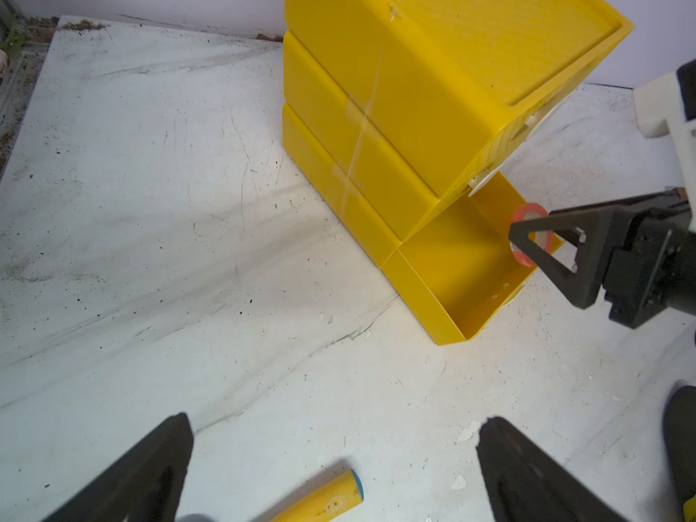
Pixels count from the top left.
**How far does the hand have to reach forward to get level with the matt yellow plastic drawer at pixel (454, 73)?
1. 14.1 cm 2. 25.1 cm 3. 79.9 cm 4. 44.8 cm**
1.

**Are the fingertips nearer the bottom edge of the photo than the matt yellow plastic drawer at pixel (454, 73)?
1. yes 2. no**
1.

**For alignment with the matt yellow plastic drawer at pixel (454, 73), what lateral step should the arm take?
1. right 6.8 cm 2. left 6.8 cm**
1.

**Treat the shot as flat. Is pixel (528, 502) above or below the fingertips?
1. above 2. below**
2.

